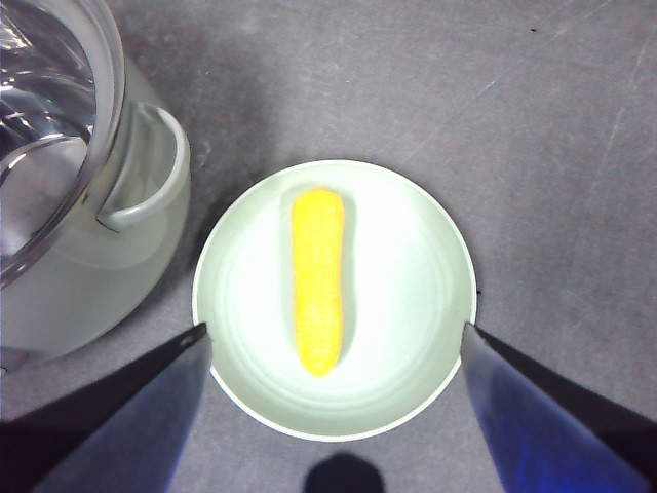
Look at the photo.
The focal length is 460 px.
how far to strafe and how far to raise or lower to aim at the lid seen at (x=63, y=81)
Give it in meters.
0.203 m left, 0.061 m up
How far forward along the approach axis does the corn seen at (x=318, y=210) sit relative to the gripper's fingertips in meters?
0.201 m
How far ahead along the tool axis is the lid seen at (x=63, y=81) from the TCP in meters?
0.252 m
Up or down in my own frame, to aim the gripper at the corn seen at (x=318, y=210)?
down
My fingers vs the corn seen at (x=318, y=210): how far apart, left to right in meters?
0.012 m left
